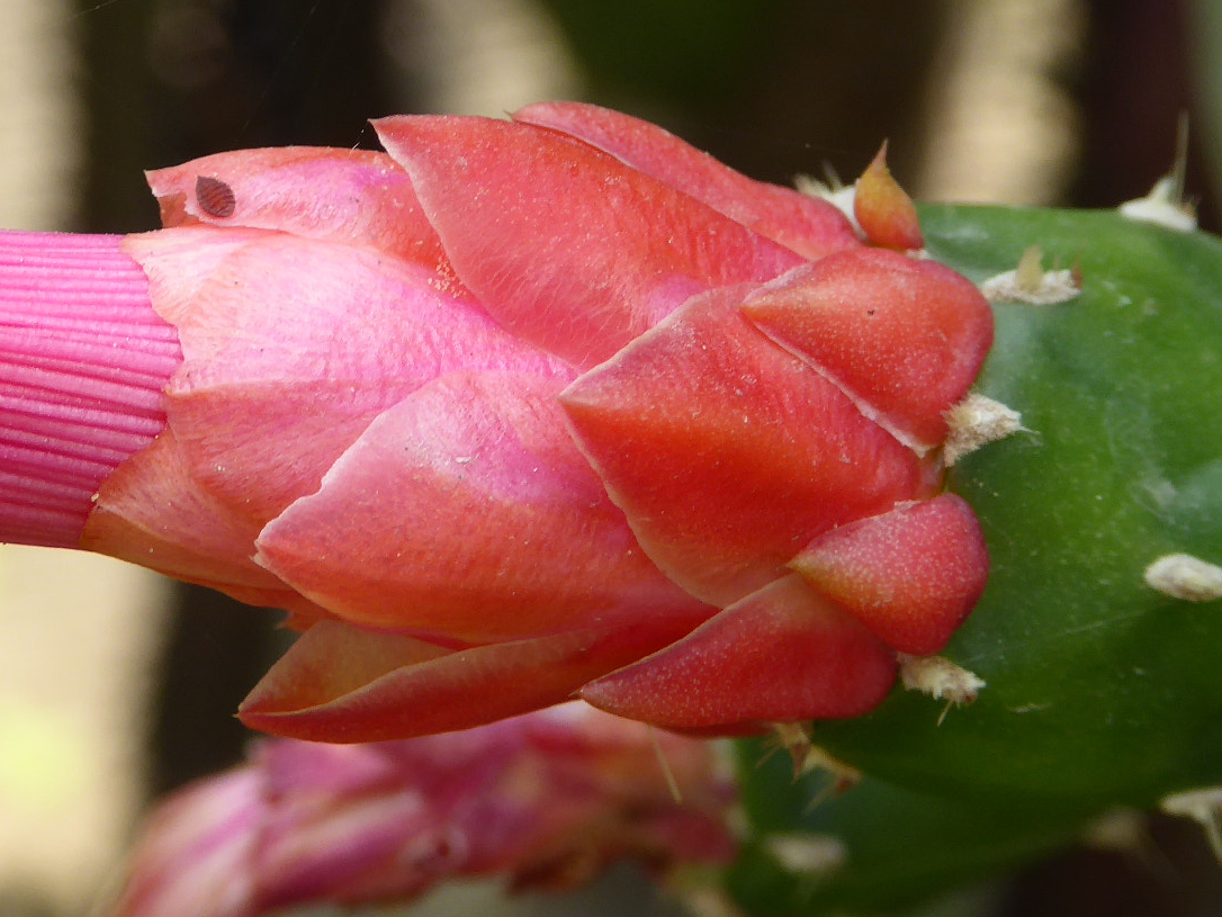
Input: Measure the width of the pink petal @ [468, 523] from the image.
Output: 6 mm wide.
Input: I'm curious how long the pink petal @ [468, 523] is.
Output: It's about 10 mm long.
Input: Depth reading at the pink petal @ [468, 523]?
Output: The depth is 69 mm.
